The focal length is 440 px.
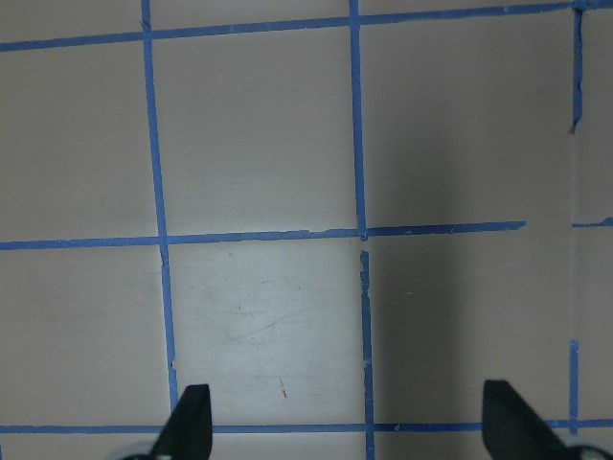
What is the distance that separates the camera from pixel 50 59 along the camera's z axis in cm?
52.4

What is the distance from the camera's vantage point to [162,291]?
54.2 cm

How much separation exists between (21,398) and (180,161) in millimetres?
369

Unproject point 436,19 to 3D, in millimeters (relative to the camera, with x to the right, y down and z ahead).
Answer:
(142, -236, 495)

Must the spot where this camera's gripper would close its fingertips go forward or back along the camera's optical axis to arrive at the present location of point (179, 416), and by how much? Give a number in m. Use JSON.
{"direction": "back", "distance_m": 0.037}

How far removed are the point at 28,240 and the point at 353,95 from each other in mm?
432

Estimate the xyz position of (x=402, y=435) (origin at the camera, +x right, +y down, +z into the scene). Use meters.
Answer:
(0.114, 0.249, 0.542)

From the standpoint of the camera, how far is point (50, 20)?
0.519 meters

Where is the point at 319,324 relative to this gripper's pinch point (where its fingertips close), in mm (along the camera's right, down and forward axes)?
(0, 54, 375)

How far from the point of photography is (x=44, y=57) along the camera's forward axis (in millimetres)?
524

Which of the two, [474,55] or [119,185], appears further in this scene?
[119,185]

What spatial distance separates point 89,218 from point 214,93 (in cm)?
21.4

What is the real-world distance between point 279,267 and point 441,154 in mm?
229

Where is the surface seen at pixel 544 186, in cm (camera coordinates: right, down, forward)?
(26.8, -5.2, 50.5)

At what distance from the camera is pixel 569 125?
49.7 centimetres

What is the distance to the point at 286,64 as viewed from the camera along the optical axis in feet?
1.669

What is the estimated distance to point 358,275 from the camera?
1.728 ft

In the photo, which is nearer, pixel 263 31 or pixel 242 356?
pixel 263 31

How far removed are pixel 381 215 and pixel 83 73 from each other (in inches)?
15.29

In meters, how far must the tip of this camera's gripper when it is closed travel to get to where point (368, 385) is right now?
0.404

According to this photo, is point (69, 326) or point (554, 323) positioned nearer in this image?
point (554, 323)

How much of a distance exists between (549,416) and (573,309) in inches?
5.23

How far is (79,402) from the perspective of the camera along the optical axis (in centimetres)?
56.2

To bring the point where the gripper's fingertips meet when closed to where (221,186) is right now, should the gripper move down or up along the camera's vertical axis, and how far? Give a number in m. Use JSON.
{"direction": "up", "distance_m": 0.111}

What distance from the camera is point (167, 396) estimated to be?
55.4 centimetres
